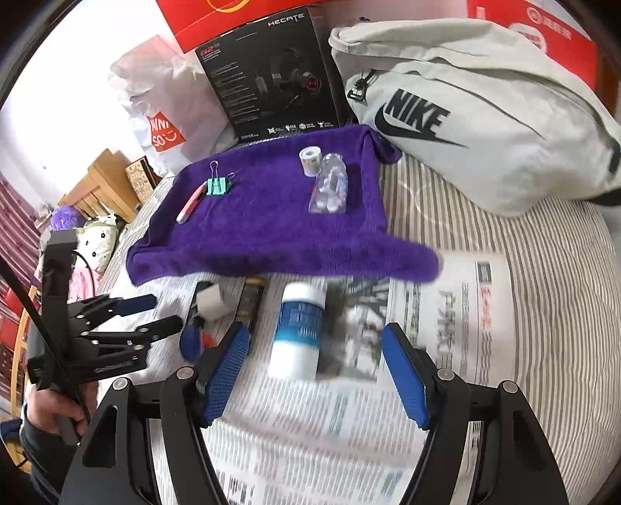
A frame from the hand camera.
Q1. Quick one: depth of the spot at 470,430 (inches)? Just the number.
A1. 4.6

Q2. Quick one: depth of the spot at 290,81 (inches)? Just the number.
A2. 11.7

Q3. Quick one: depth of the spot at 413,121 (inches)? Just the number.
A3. 8.7

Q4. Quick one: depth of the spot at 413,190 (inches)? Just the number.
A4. 10.1

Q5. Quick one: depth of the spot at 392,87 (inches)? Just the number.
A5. 8.8

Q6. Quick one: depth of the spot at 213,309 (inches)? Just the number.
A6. 8.3

